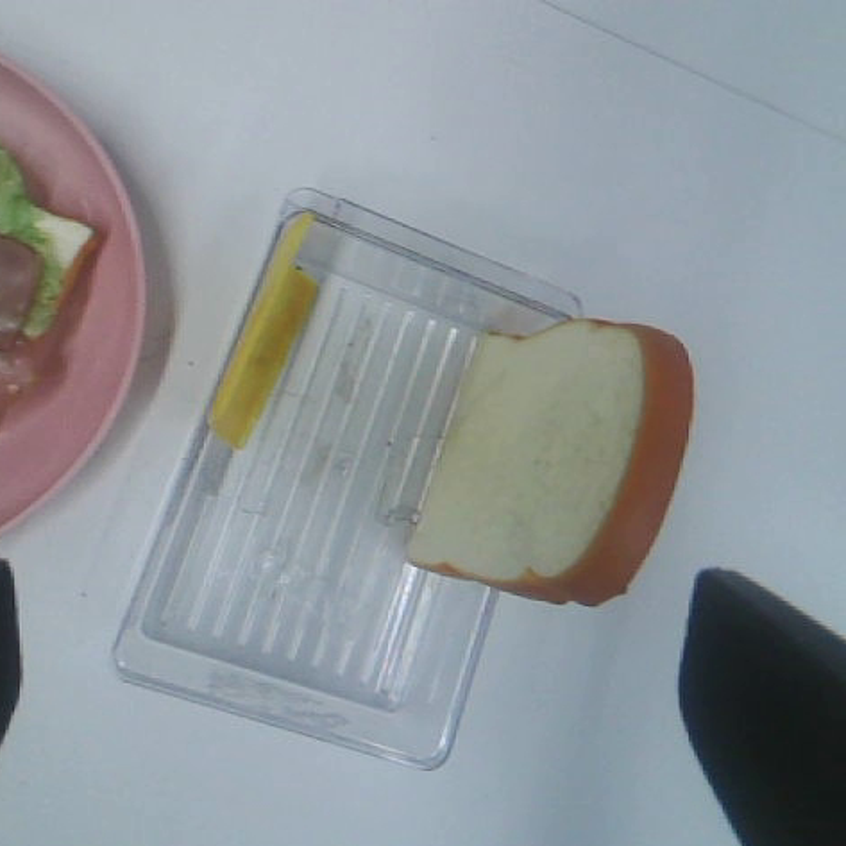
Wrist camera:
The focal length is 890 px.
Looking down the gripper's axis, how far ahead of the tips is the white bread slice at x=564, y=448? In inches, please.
approximately 6.7 inches
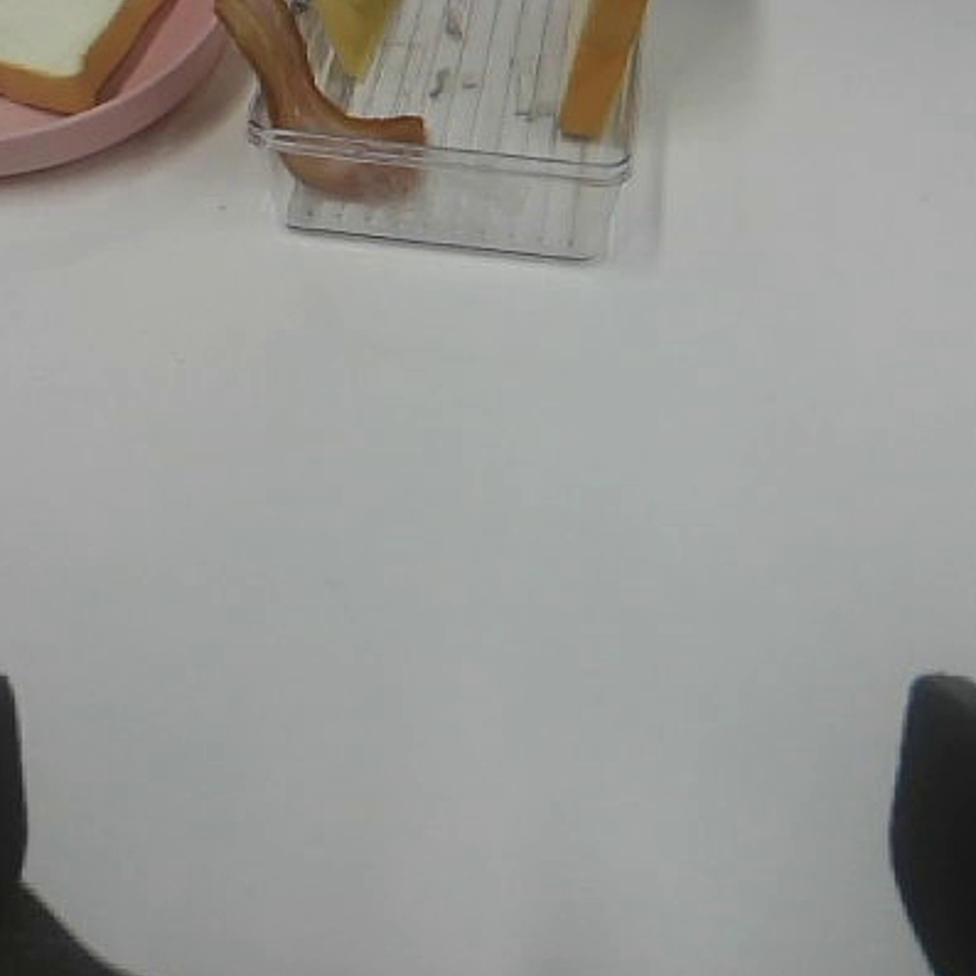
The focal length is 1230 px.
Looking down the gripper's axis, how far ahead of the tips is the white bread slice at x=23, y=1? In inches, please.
approximately 16.1 inches
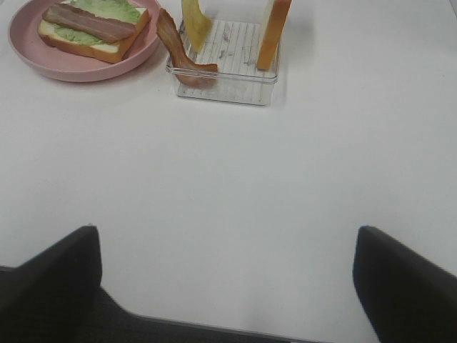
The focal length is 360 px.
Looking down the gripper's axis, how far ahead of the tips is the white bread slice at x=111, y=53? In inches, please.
approximately 14.8 inches
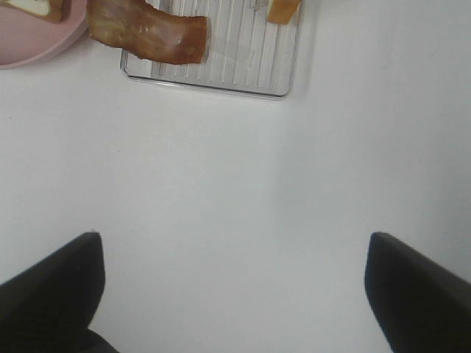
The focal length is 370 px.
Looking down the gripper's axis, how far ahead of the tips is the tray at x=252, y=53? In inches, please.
approximately 9.3 inches
